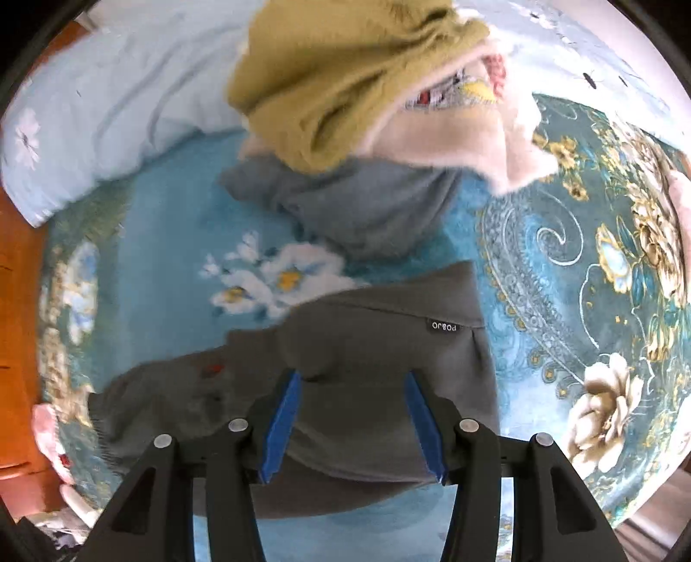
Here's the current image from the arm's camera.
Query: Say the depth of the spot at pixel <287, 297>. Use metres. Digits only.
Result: 0.260
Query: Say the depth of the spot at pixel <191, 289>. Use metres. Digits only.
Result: 0.279
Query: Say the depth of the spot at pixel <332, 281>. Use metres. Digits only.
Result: 0.251
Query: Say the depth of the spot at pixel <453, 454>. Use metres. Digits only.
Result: 0.066
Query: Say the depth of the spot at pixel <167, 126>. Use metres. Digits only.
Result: 0.259
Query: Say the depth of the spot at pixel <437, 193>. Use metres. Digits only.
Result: 0.211
